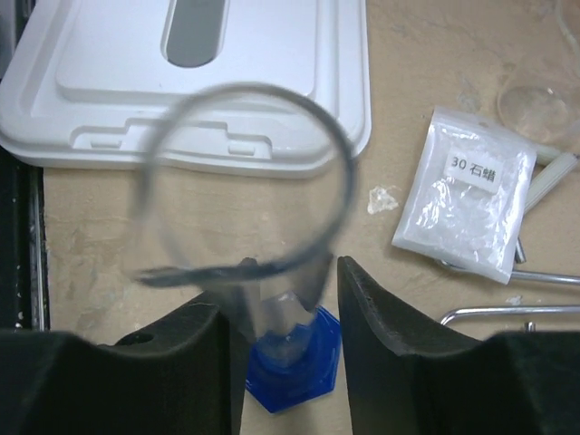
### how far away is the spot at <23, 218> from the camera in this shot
That's 21.0 cm.

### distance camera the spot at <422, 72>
About 25.5 cm.

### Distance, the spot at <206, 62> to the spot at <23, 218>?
Just about 13.3 cm.

